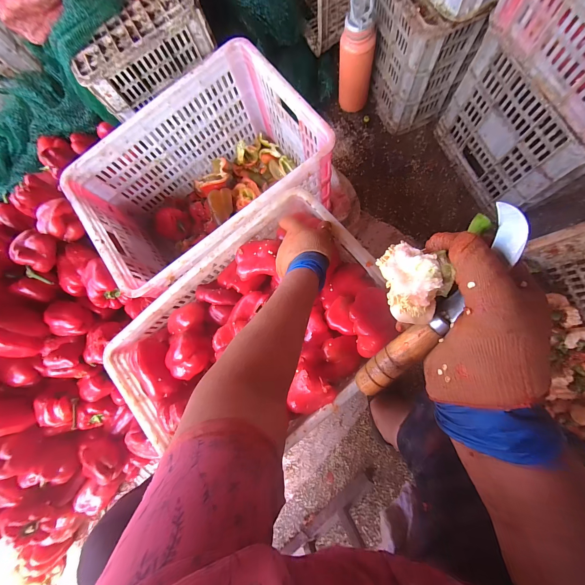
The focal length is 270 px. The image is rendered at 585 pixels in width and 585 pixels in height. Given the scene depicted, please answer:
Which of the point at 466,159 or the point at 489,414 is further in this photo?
the point at 466,159

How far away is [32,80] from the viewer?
825mm

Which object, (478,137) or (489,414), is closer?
(489,414)

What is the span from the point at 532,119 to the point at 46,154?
1.227m

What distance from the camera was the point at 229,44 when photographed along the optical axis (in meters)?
0.587

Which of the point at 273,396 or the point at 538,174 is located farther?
the point at 538,174

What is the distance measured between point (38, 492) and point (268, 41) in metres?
1.356

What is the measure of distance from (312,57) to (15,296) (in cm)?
102.5

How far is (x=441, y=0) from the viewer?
1.709 ft

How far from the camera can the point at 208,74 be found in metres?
0.606

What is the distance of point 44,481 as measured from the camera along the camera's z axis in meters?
0.639

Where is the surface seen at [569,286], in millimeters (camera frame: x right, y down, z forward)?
(611, -14, 593)

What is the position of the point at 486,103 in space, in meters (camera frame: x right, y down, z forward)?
(0.430, -0.418, 0.596)

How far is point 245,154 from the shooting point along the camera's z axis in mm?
819

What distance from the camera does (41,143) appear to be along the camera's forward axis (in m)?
0.832

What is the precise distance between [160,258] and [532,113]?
0.907m

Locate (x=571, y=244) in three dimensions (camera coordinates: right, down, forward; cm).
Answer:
(56.9, -9.8, 54.9)

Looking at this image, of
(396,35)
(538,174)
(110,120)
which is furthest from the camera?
(110,120)

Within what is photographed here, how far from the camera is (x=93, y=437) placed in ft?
2.350

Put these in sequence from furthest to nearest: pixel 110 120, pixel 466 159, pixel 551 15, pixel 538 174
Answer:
pixel 110 120 > pixel 466 159 > pixel 538 174 > pixel 551 15

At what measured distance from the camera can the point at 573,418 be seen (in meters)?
0.586

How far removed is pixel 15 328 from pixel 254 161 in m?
0.710

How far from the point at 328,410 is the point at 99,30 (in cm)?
100.5
